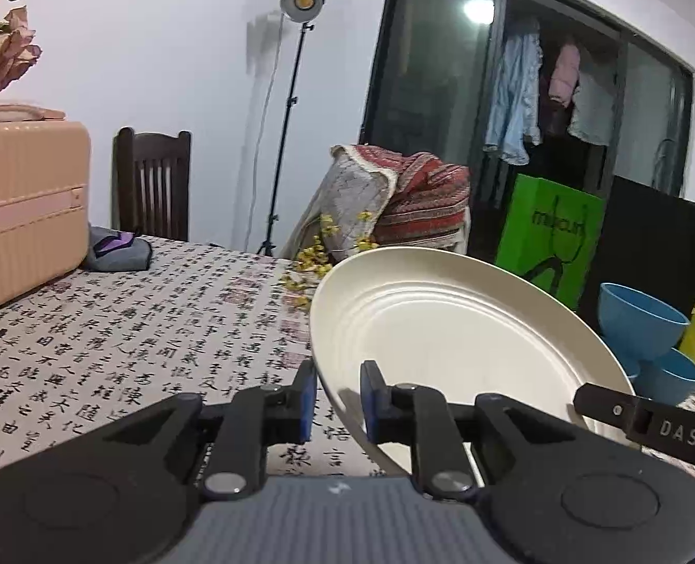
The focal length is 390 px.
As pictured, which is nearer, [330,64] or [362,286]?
[362,286]

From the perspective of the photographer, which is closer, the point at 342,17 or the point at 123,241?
the point at 123,241

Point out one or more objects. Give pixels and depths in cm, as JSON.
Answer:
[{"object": "bench", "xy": [137, 334], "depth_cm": 41.0}, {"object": "cream plate", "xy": [453, 340], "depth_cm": 22.1}]

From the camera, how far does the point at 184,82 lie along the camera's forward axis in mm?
1082

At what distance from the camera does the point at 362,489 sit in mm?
59

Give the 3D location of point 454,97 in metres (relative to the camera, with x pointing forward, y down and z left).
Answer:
(1.989, -1.055, -0.619)

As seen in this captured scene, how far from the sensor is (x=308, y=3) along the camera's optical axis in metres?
1.412

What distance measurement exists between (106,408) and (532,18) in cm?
322.0

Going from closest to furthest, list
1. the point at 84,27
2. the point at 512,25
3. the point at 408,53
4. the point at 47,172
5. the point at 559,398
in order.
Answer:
the point at 559,398 → the point at 47,172 → the point at 84,27 → the point at 408,53 → the point at 512,25

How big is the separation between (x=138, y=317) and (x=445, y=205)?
1.009 metres

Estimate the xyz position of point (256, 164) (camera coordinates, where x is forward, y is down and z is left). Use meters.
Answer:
(1.819, -0.578, 0.448)

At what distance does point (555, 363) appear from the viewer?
22.6 centimetres

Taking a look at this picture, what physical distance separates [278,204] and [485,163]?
1.654m

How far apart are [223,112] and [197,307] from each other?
50.70 inches

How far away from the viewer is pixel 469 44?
1872mm

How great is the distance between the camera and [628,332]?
40.5 centimetres

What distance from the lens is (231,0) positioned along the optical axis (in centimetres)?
120.5

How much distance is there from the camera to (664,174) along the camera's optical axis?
2.025 m
